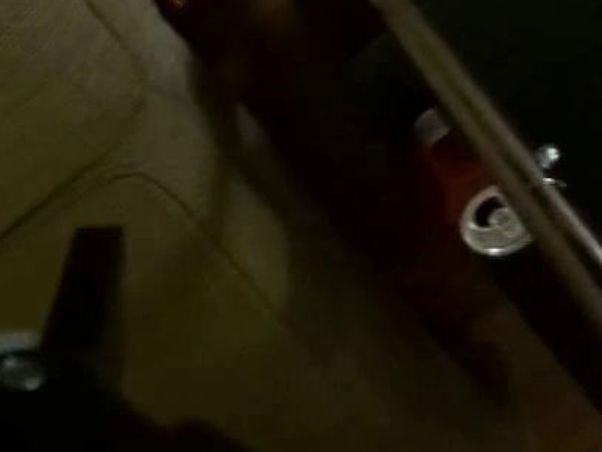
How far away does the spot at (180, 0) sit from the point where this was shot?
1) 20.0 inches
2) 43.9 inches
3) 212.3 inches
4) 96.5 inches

2) 43.9 inches

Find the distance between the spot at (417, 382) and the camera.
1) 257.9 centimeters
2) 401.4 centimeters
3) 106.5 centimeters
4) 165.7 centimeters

3) 106.5 centimeters

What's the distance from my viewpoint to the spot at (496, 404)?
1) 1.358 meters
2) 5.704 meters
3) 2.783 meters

1) 1.358 meters

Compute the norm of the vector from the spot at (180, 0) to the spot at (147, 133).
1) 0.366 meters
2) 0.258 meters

1) 0.366 meters

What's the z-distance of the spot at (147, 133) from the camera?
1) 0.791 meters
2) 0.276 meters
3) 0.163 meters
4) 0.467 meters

1) 0.791 meters

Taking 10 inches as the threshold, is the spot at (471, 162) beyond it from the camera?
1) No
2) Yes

2) Yes

